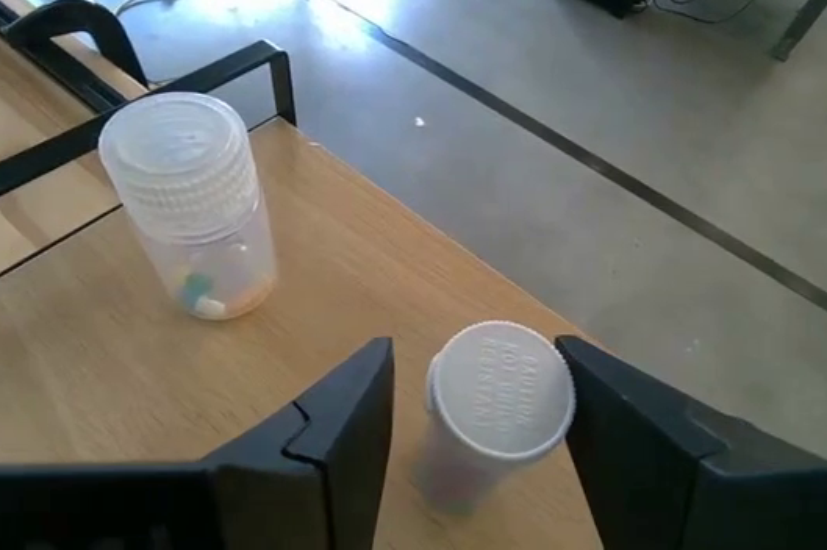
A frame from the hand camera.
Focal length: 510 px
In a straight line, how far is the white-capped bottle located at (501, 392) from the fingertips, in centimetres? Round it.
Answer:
2 cm.
